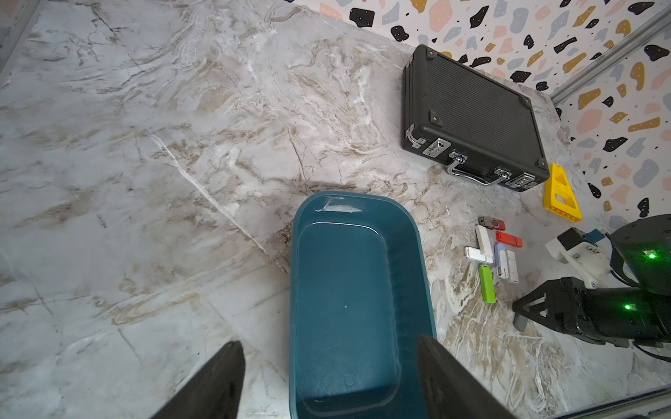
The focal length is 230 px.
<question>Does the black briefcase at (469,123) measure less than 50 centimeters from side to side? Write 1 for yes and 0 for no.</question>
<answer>1</answer>
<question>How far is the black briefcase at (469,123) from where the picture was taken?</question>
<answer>16.5 inches.</answer>
